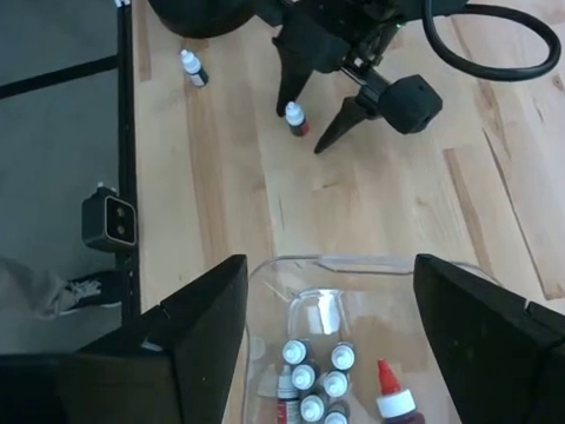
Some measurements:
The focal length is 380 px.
[request] Quick question: the pointed red cap located at x=390, y=384 or the white-capped bottle located at x=195, y=72, which is closer to the gripper's fingertips?
A) the pointed red cap B) the white-capped bottle
[reply] A
[request] Is the red bottle located at x=397, y=408 currently to the left of your hand?
A) Yes B) No
[reply] B
[request] in terms of distance from the camera, is the red bottle located at x=397, y=408 farther or closer than the white-capped bottle located at x=195, y=72?
A) closer B) farther
[reply] A
